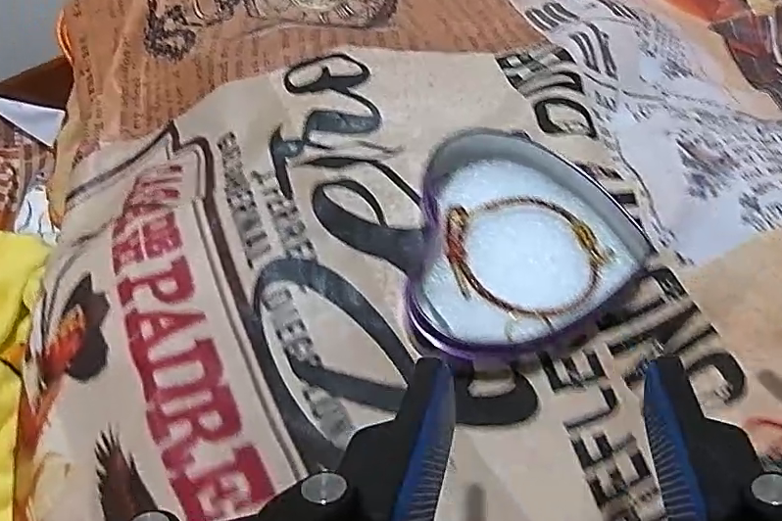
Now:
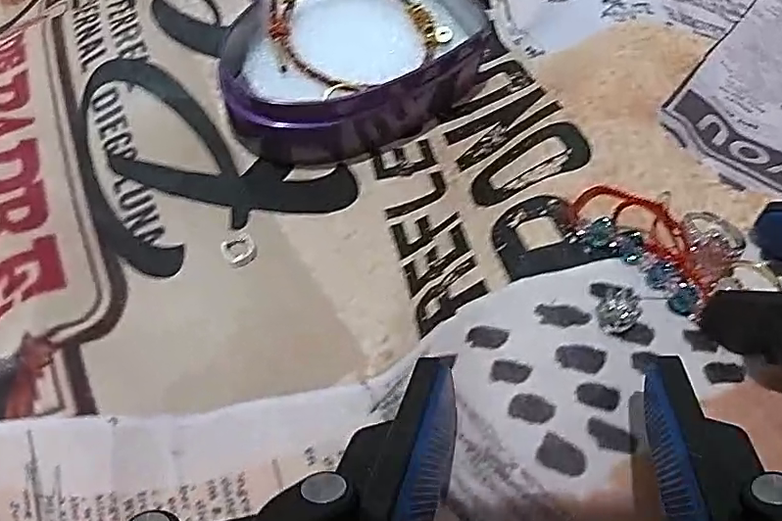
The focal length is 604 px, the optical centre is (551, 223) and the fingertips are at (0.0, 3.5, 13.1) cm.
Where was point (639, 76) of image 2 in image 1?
out of view
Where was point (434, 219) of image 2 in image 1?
[611, 437]
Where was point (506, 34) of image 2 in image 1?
[653, 234]
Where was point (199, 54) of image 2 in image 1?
[368, 257]
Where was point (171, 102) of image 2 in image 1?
[346, 308]
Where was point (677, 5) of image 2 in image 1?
out of view
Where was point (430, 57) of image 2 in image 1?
[597, 278]
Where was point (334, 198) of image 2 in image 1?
[517, 411]
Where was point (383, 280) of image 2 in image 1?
[572, 495]
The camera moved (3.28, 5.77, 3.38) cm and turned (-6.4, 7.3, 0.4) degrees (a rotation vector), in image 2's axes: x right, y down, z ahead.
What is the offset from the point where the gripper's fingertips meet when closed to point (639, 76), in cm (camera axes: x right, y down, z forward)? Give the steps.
Match in image 1: out of view, so can't triangulate
Depth ≈ 22.1 cm
Right of the camera = (x - centre x) * depth / focal length = (639 - 551) * 22.1 / 604 = 3.2 cm
Down from the camera = (y - centre y) * depth / focal length = (76 - 223) * 22.1 / 604 = -5.4 cm
From the fingertips = (right, down, depth) - fingertips = (3.2, -5.4, 22.1) - (0.0, 3.5, 13.1) = (3.2, -8.9, 9.0) cm
If I closed now, would that point be between the fingertips? no
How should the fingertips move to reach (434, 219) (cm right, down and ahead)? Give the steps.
Match in image 1: (611, 437)
Lens distortion: too large to triangulate
Depth ≈ 19.4 cm
Right of the camera = (x - centre x) * depth / focal length = (434 - 551) * 19.4 / 604 = -3.8 cm
Down from the camera = (y - centre y) * depth / focal length = (219 - 223) * 19.4 / 604 = -0.1 cm
From the fingertips = (right, down, depth) - fingertips = (-3.8, -0.1, 19.4) - (0.0, 3.5, 13.1) = (-3.8, -3.6, 6.3) cm
If I closed now, would that point be between the fingertips? no
